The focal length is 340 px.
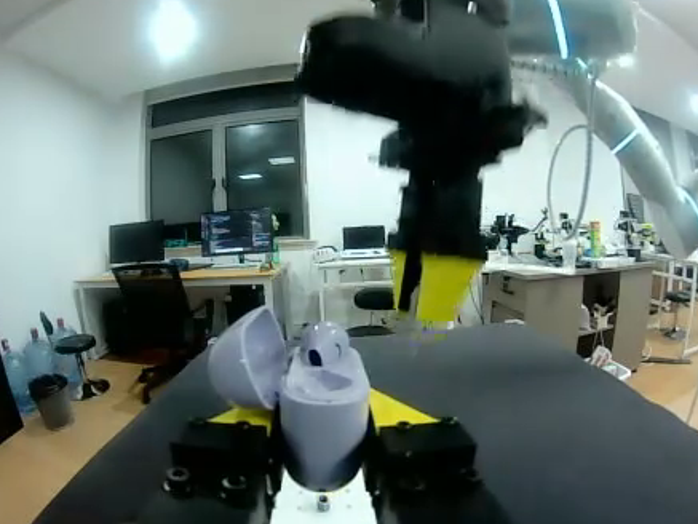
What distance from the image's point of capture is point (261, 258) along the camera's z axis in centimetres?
240.9

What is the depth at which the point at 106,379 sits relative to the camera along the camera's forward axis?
72.72 inches

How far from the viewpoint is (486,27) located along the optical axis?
142mm

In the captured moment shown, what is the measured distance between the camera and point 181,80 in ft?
8.289

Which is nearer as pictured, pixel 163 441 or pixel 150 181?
pixel 163 441

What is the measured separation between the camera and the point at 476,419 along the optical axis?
34.2 cm

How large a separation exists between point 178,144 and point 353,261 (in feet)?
7.042

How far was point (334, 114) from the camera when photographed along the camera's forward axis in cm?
276.2

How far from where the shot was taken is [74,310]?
1940 mm

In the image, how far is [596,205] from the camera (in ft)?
8.388

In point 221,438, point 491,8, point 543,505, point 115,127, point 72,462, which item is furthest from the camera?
point 115,127

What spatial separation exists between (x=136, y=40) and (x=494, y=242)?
2.766m

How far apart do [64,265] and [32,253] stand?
0.349m

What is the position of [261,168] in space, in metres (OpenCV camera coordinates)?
(-0.789, -0.853, 2.903)

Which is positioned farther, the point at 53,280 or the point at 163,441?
the point at 53,280

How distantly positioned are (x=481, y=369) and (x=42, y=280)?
2603 millimetres

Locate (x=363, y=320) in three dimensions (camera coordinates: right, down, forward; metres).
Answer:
(0.107, 0.423, 2.422)

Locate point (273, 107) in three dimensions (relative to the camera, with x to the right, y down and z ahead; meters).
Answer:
(-0.676, -1.438, 2.840)

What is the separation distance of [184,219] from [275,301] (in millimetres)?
1434

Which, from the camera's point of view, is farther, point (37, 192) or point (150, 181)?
point (150, 181)

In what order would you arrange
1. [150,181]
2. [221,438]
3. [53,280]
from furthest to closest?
[150,181]
[53,280]
[221,438]

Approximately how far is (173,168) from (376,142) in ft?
6.400

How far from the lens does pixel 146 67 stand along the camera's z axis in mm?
2105
